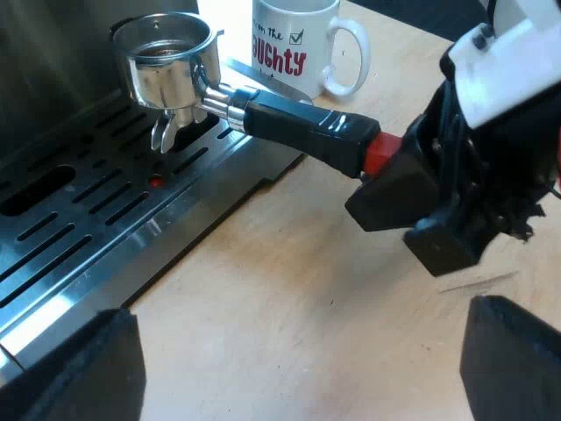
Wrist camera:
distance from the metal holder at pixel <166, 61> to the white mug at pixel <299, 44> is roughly twenty-two centimetres
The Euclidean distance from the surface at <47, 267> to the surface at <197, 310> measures ten centimetres.
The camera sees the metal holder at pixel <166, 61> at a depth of twenty-nine centimetres.
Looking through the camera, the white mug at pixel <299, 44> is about forty-eight centimetres away.
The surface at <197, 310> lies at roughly thirty-seven centimetres from the camera.
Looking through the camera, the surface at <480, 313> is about eleven centimetres away.
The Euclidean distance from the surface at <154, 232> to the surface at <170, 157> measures seven centimetres.
